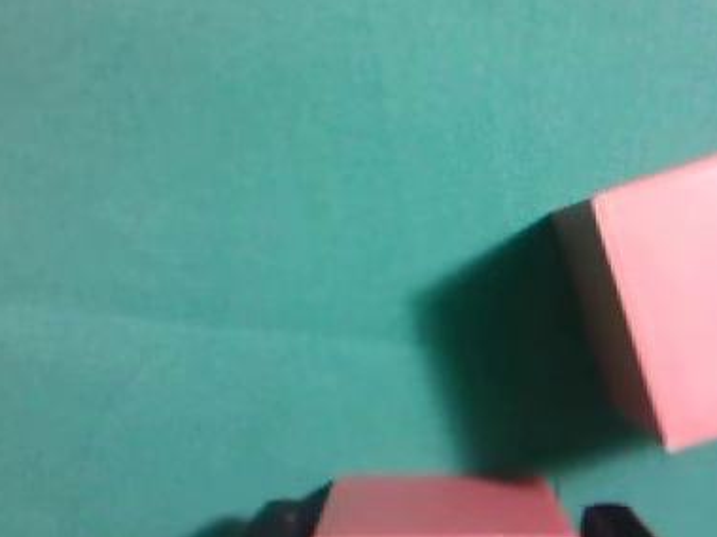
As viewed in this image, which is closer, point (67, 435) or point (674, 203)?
point (674, 203)

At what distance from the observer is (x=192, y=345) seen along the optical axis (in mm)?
136

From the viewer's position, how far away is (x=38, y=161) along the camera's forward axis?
137 millimetres

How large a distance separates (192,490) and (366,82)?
64 mm

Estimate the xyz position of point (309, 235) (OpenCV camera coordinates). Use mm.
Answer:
(-7, -5, 134)

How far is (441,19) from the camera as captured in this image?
0.132m

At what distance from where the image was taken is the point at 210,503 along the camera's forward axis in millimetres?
136

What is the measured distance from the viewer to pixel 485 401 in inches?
5.23

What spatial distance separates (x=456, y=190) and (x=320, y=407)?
0.037m

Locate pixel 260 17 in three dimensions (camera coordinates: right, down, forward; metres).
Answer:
(-0.014, -0.035, 0.134)

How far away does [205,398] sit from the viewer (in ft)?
0.445

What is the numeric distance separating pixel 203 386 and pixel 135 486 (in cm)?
1.7

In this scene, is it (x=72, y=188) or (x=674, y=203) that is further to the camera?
(x=72, y=188)

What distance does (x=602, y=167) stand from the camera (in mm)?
131

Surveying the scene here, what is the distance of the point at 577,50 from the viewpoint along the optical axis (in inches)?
5.15

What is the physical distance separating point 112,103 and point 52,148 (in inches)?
0.42

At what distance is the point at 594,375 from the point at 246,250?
0.053 m

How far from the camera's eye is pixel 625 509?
0.360 ft

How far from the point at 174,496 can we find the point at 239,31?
6.7 centimetres

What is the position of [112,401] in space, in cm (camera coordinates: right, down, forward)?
(-3.5, 1.9, 13.6)

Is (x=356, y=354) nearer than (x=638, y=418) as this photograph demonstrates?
No
